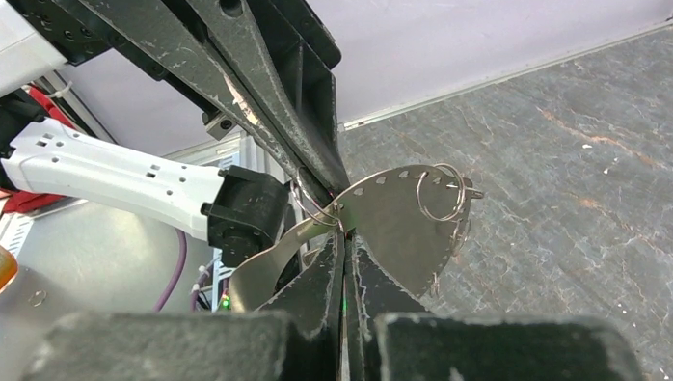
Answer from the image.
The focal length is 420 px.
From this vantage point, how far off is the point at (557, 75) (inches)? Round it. Approx. 25 in.
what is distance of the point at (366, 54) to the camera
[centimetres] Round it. Approx. 68 cm.
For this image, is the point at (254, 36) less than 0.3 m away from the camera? Yep.
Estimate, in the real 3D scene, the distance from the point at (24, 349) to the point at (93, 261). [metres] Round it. Approx. 0.13 m.
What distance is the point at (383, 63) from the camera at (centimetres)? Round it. Approx. 70 cm.
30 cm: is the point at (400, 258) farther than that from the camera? Nope.
